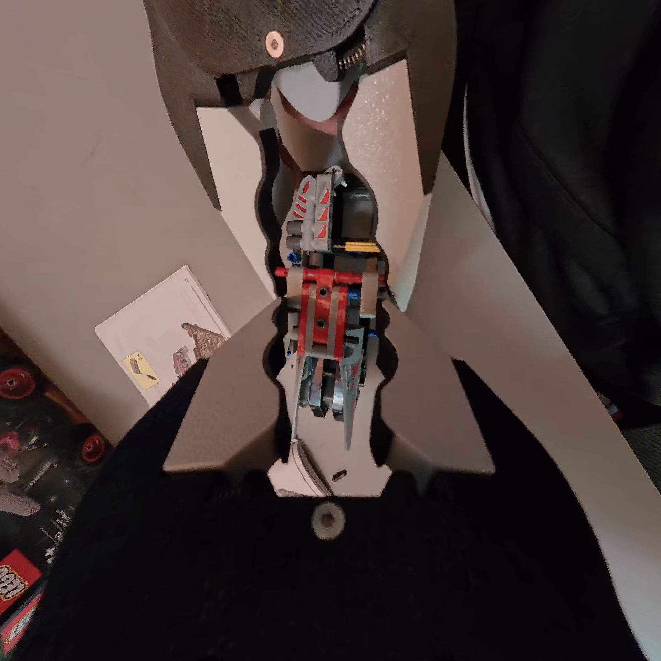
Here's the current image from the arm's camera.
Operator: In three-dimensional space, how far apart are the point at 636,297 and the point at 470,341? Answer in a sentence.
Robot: The distance separating the point at 636,297 and the point at 470,341 is roughly 4.4 in.
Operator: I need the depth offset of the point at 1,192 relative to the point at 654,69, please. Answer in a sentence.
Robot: The depth offset of the point at 1,192 relative to the point at 654,69 is 4.7 in.
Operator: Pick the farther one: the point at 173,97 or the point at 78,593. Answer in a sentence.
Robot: Of the point at 173,97 and the point at 78,593, the one with the larger depth is the point at 173,97.
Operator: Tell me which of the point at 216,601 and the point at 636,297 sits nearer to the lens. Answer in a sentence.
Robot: Between the point at 216,601 and the point at 636,297, the one that comes first in depth is the point at 216,601.
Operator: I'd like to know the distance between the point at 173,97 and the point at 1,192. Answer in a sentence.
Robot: The distance of the point at 173,97 from the point at 1,192 is about 11.1 in.
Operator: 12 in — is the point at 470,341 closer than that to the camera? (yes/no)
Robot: Yes.
